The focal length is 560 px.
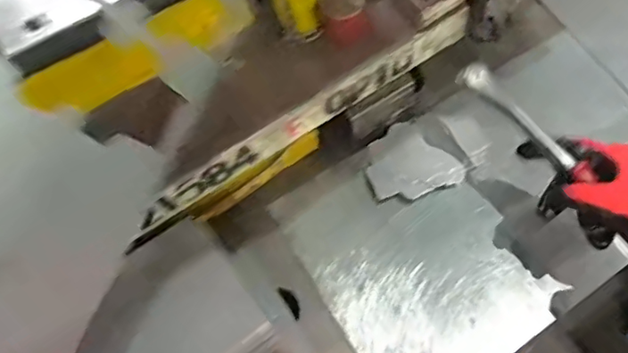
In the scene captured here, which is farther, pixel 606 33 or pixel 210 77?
pixel 606 33

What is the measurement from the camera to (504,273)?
1.781ft

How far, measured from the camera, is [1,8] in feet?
1.455

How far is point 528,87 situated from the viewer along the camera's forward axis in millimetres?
607

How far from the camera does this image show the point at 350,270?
22.26 inches

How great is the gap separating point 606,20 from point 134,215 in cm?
58.4

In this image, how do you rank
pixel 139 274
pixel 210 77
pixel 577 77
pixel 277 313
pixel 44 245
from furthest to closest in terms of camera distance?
pixel 577 77, pixel 277 313, pixel 139 274, pixel 210 77, pixel 44 245

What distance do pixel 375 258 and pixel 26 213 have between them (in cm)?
34.0

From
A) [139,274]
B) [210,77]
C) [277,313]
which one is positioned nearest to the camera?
[210,77]

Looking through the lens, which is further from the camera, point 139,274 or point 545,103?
point 545,103

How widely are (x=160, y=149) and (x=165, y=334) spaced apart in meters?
0.215

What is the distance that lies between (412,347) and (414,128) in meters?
0.220

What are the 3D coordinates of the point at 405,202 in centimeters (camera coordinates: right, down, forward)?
(9.5, 2.7, 56.7)

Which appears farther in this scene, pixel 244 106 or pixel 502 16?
pixel 502 16

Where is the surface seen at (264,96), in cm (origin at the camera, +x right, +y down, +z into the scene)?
(-4.1, -7.2, 51.5)

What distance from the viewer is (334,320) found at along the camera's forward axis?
0.550m

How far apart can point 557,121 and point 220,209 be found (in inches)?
14.76

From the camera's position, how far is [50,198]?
0.304m

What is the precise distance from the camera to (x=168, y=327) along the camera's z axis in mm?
508

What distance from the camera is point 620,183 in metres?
0.400

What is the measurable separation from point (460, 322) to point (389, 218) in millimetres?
124

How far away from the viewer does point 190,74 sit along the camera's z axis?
0.357 m

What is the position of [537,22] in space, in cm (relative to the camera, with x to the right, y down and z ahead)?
(26.8, -18.6, 63.1)
